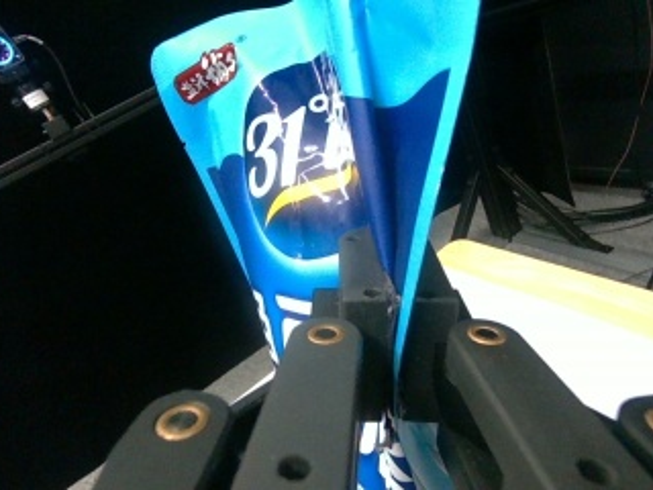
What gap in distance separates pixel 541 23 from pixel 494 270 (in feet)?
3.057

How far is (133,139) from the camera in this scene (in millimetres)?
1031

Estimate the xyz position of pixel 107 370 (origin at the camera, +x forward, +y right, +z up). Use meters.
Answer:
(1.123, -0.551, -0.316)

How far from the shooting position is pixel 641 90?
126.8 centimetres

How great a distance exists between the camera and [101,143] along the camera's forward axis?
100.2 centimetres

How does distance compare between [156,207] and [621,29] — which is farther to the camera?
[621,29]

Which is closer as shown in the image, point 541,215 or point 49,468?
point 49,468

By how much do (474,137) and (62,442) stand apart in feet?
4.790

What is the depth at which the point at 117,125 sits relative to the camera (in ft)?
3.277

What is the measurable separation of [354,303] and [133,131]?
1.083 meters

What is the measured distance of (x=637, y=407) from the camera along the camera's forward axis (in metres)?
0.056

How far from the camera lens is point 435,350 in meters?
0.080

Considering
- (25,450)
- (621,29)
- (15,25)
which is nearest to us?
(15,25)

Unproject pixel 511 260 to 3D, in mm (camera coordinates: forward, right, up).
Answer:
(597, 251, -21)

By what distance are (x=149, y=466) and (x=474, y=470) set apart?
4.7 centimetres

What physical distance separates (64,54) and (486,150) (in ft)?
3.975

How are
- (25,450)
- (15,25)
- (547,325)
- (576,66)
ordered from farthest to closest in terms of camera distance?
1. (576,66)
2. (25,450)
3. (15,25)
4. (547,325)

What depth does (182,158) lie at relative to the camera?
1090 millimetres

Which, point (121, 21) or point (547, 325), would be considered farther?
point (121, 21)

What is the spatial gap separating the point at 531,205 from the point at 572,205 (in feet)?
0.410

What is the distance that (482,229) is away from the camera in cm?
166.8

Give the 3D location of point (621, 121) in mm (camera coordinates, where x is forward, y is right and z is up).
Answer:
(1357, 922, 386)

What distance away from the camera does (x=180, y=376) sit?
1.213m
